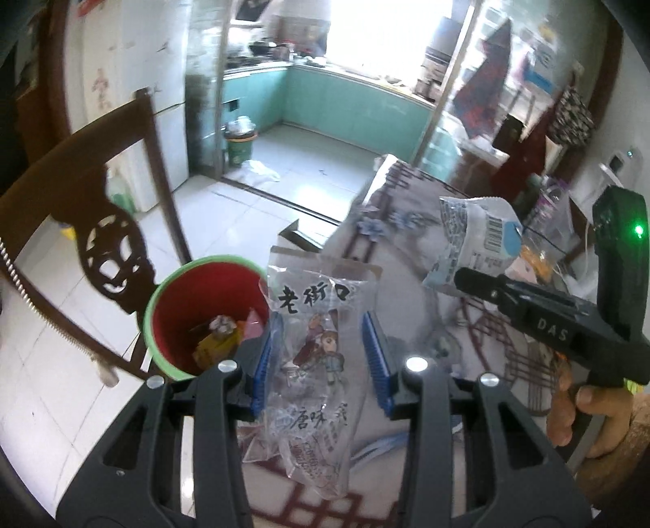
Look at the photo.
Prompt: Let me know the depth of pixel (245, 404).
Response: 2.4 in

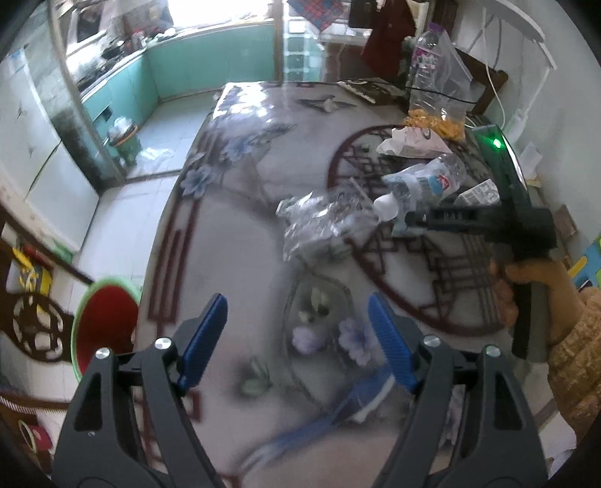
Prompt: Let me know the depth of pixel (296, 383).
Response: 7.5 in

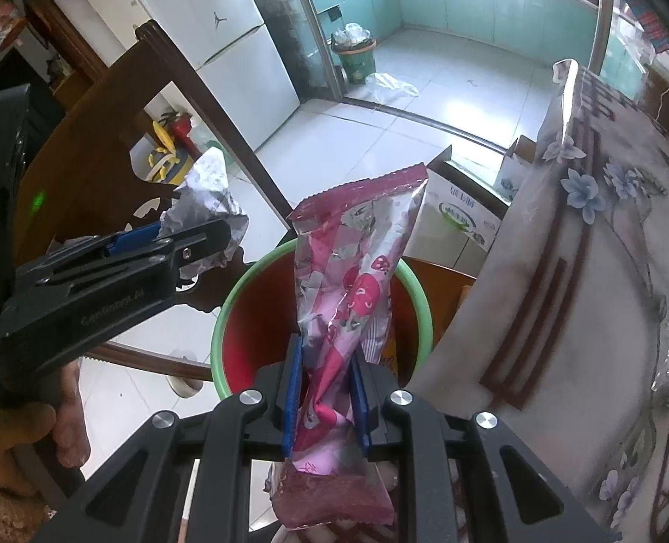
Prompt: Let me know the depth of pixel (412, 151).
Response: 46.7 in

